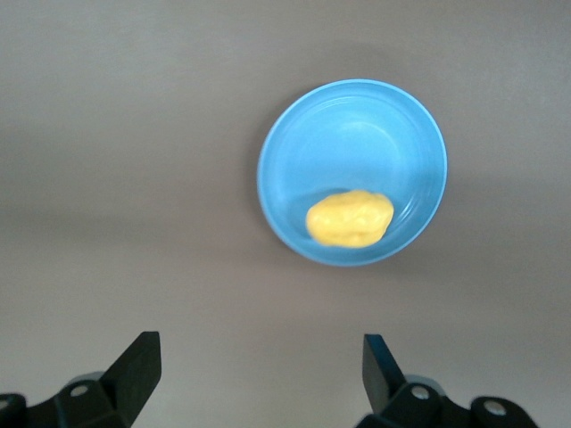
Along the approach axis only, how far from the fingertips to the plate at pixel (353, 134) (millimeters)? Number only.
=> 215
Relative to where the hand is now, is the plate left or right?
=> right
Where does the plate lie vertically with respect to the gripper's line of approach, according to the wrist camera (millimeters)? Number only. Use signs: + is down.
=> -121
